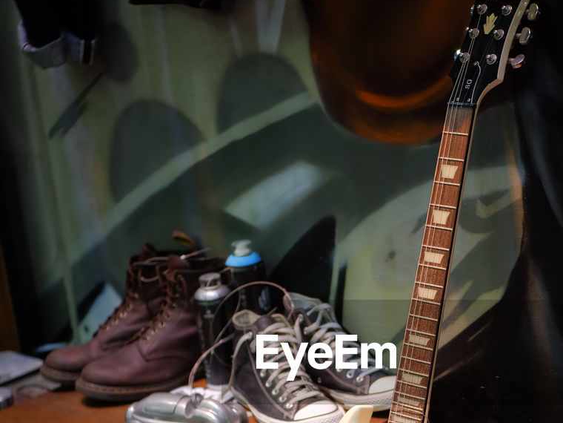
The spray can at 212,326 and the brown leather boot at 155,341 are 0.10 meters apart.
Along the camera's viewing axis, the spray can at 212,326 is 2.05 meters out.
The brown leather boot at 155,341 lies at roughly 2.09 meters from the camera.
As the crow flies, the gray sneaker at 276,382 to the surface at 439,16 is 0.56 meters.
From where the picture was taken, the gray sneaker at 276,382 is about 1.93 meters away.
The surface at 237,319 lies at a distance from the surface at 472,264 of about 0.36 meters.
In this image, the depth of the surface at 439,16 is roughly 1.83 meters.
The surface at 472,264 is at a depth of 1.90 meters.
